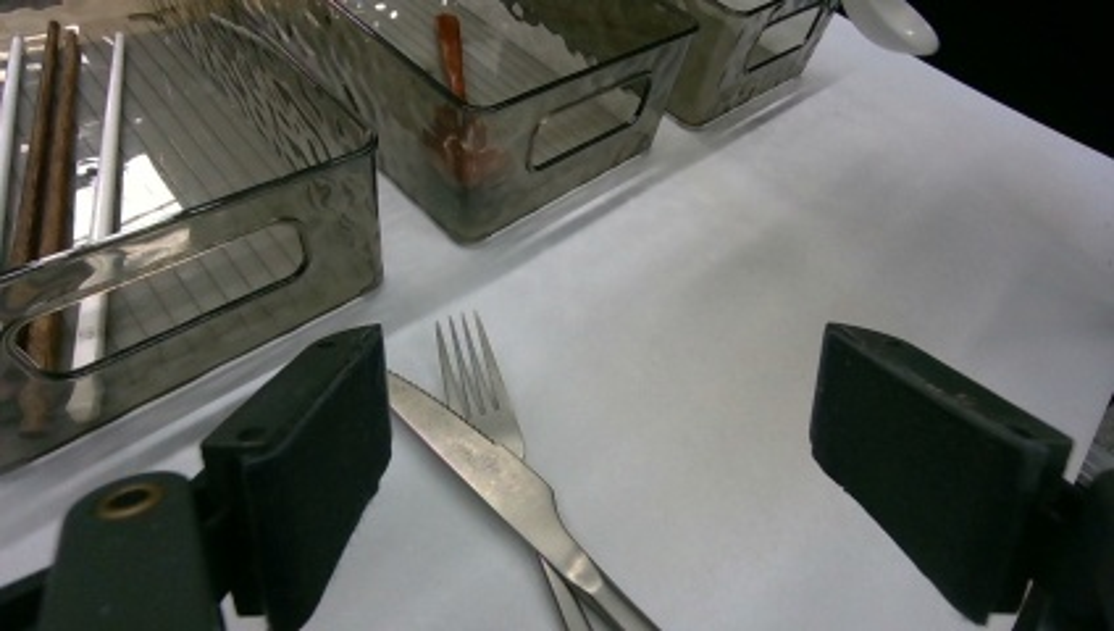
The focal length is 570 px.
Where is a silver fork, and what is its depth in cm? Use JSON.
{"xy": [476, 398], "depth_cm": 22.9}
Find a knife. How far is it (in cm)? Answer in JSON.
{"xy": [492, 471], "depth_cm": 20.9}
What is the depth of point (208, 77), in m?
0.315
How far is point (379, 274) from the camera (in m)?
0.247
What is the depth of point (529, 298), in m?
0.264
